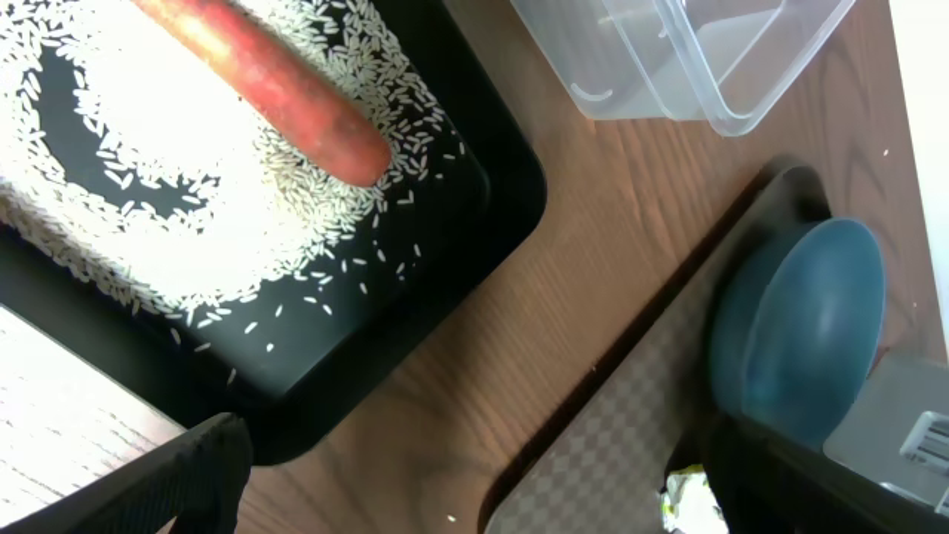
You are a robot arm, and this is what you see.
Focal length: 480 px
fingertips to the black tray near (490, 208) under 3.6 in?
no
